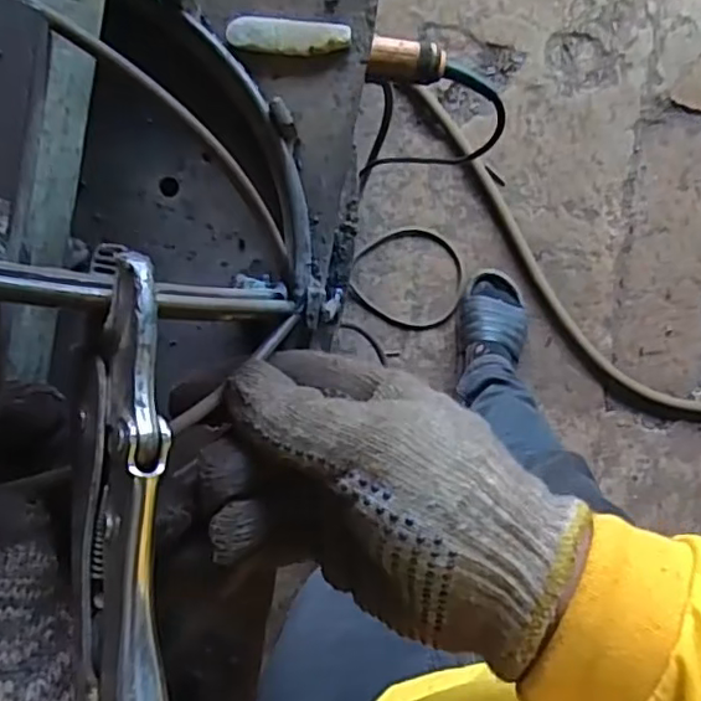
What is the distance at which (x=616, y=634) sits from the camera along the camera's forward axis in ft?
0.71

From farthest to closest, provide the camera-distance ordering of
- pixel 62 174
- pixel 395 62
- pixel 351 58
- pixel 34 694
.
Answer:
pixel 395 62, pixel 351 58, pixel 62 174, pixel 34 694

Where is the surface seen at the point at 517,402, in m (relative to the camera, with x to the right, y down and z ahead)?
(0.227, 0.071, 0.954)

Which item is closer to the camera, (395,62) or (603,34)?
(395,62)

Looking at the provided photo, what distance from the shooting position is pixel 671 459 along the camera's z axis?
1.18 m

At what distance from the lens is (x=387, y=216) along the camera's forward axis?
1.11 metres

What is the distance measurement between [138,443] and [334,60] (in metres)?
0.18

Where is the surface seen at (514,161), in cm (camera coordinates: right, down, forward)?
(26.0, -29.9, 111.5)

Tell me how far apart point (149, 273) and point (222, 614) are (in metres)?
0.18

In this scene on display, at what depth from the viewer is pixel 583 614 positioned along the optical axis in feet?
0.72

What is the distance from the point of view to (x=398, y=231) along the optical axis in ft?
3.66

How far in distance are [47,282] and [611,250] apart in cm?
108.4

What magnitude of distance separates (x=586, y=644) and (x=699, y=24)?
1.17 metres

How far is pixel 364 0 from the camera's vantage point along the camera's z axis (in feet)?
0.91

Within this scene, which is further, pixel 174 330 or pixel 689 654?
pixel 174 330

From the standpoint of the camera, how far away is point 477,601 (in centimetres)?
22.5

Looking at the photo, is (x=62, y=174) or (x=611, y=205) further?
(x=611, y=205)

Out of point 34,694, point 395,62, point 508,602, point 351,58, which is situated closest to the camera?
point 34,694

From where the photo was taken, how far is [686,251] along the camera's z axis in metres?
1.15

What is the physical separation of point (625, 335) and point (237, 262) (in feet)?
3.29

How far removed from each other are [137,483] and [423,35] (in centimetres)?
105.4

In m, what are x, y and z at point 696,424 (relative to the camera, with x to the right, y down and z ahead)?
(0.578, 0.124, 1.175)

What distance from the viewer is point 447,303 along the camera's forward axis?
113.1 centimetres
